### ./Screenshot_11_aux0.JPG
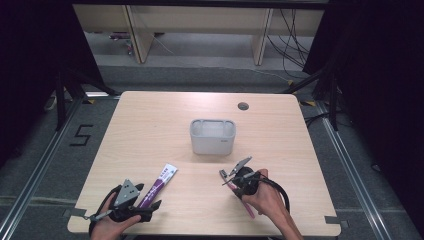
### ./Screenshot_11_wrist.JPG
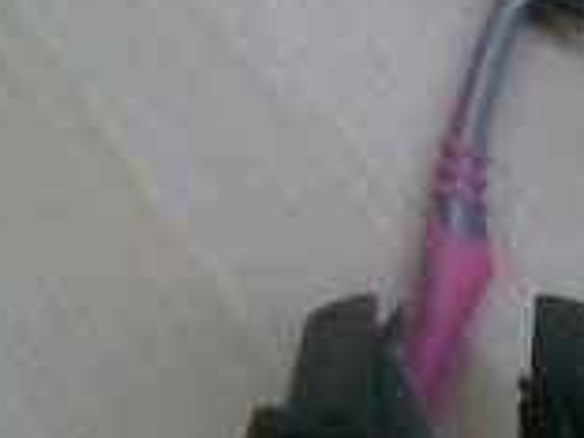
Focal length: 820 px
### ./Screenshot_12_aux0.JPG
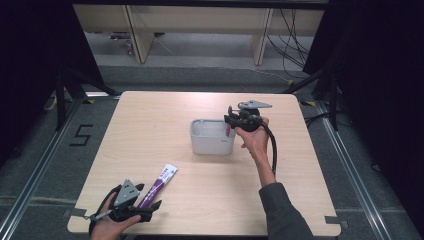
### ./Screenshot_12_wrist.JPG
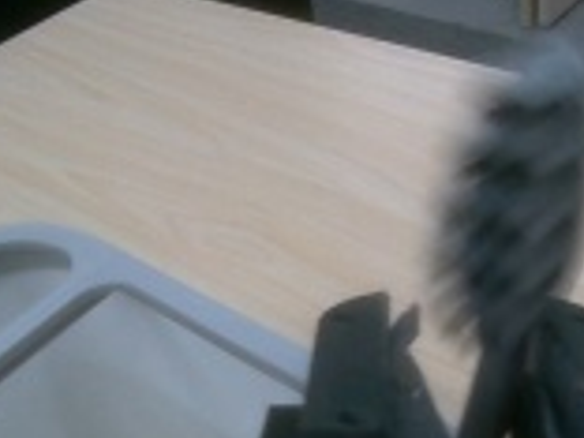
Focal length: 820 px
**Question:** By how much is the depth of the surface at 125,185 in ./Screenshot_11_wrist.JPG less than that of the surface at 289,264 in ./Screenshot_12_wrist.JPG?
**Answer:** 0.193 meters.

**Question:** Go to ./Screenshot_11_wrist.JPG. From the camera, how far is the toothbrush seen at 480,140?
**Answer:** 0.129 meters.

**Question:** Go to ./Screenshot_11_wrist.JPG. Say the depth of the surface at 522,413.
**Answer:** 0.114 meters.

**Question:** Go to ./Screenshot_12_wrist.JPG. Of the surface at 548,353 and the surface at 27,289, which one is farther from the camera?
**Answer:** The surface at 27,289.

